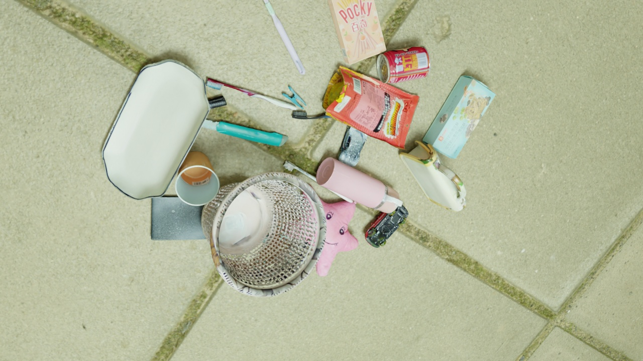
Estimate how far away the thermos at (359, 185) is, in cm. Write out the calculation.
Opposite edges: (318, 166), (399, 206)
Physical span parallel to the image plane ≈ 19.7 cm
Span in pixels = √((399 − 318)² + (206 − 166)²) = 90 px
Focal length ≈ 460 px
Depth = focal length × physical span ÷ span in pixels = 460 × 19.7 ÷ 90 = 100.7 cm
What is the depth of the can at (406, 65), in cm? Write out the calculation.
Opposite edges: (376, 69), (429, 60)
Physical span parallel to the image plane ≈ 11.0 cm
Span in pixels = √((429 − 376)² + (69 − 60)²) = 54 px
Depth = focal length × physical span ÷ span in pixels = 460 × 11.0 ÷ 54 = 93.7 cm
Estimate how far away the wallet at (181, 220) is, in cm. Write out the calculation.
Opposite edges: (151, 217), (201, 217)
Physical span parallel to the image plane ≈ 10.5 cm
Span in pixels = 201 − 151 = 50 px
Depth = focal length × physical span ÷ span in pixels = 460 × 10.5 ÷ 50 = 96.6 cm
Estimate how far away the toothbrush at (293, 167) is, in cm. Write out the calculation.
Opposite edges: (284, 162), (350, 202)
Physical span parallel to the image plane ≈ 16.9 cm
Span in pixels = √((350 − 284)² + (202 − 162)²) = 77 px
Depth = focal length × physical span ÷ span in pixels = 460 × 16.9 ÷ 77 = 101.0 cm
